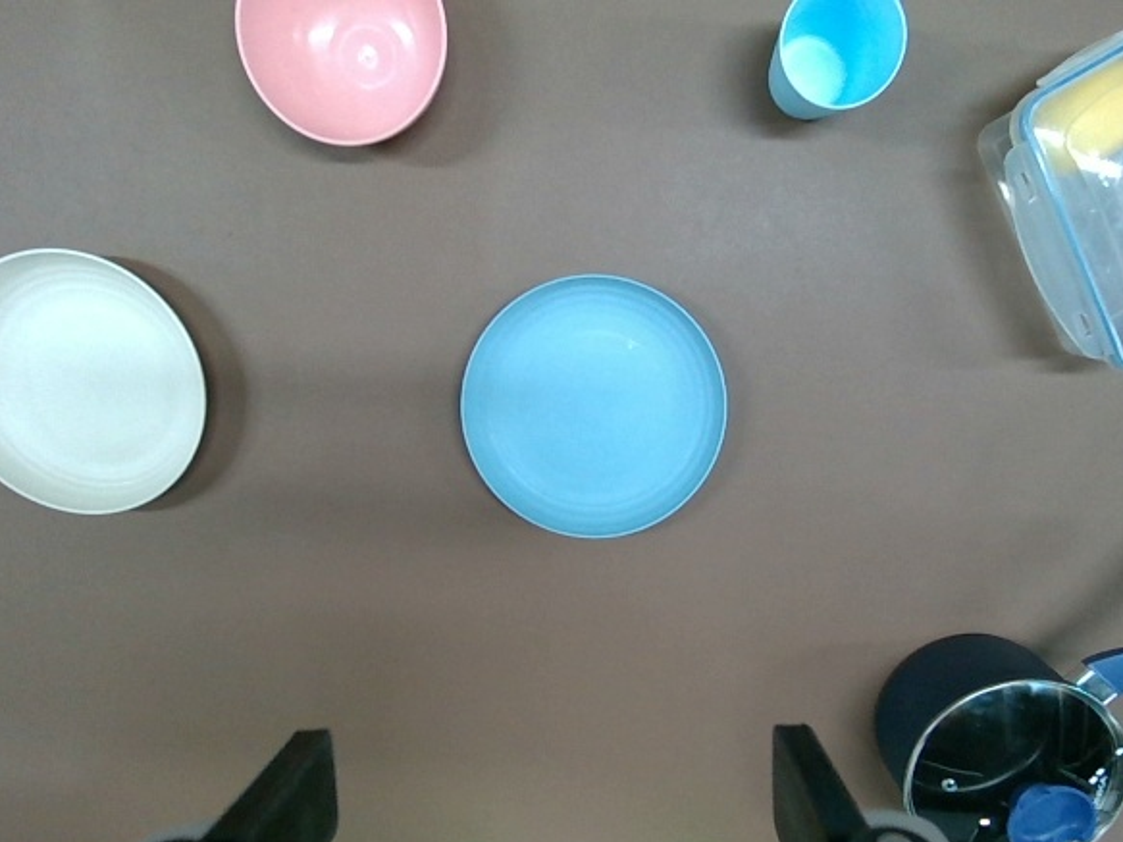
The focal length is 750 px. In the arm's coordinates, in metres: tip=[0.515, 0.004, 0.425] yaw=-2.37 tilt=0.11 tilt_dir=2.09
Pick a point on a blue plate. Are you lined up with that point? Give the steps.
Blue plate: at (594, 384)
Spot straight below the gripper: (601, 420)
Error right in the picture ≈ -0.005 m
Error up in the picture ≈ 0.028 m
Picture right, in the arm's axes = (cos(yaw), sin(yaw)) = (cos(-2.37), sin(-2.37)) = (-0.717, -0.697)
Picture up, in the arm's axes = (-sin(yaw), cos(yaw)) = (0.697, -0.717)
Move = error right × picture right + error up × picture up = -0.005 × (-0.717, -0.697) + 0.028 × (0.697, -0.717) = (0.023, -0.017) m
Target = tip + move = (0.515, 0.004) + (0.023, -0.017) = (0.538, -0.013) m
Distance to move = √(0.023² + (-0.017)²) = 0.029 m
Lined up (within 0.02 m)? 0.029 ≥ 0.02, so no
